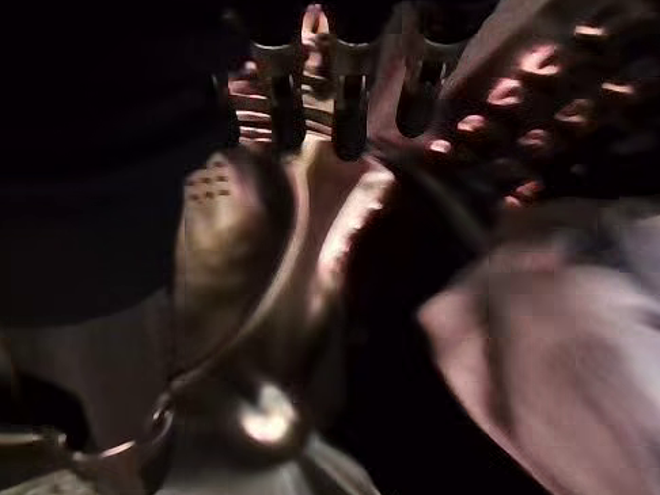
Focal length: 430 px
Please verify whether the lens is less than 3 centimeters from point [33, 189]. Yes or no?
No
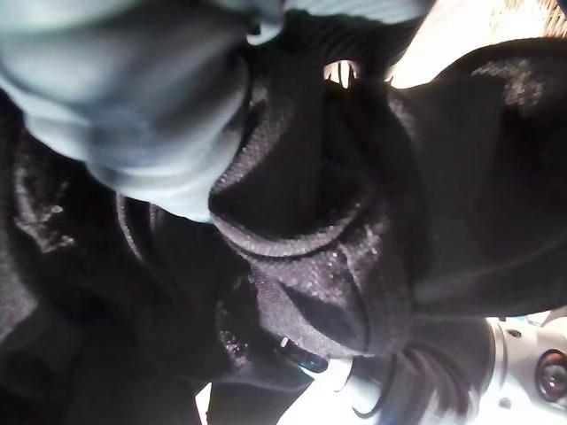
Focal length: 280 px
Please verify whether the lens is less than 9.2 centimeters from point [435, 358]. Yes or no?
No
